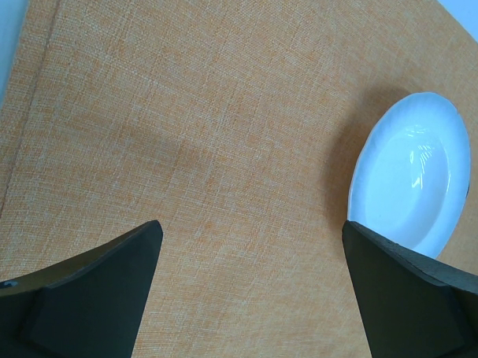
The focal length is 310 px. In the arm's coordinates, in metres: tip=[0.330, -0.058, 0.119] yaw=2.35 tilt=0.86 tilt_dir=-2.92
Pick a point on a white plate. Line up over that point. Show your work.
White plate: at (410, 182)
Going straight down, the gripper lands at: (182, 193)
Offset right in the picture ≈ 0.273 m
Offset up in the picture ≈ -0.012 m (measured in the arm's xy plane; from this camera angle, the point appears above the landing spot)
Picture right, in the arm's axes = (cos(yaw), sin(yaw)) = (cos(2.35), sin(2.35)) = (-0.703, 0.711)
Picture up, in the arm's axes = (-sin(yaw), cos(yaw)) = (-0.711, -0.703)
Move = offset right × picture right + offset up × picture up = 0.273 × (-0.703, 0.711) + (-0.012) × (-0.711, -0.703) = (-0.183, 0.203) m
Goal = tip + move = (0.330, -0.058) + (-0.183, 0.203) = (0.147, 0.145) m
Length of the move = √((-0.183)² + 0.203²) = 0.273 m
Lined up before moving (within 0.02 m)? 0.273 ≥ 0.02, so no
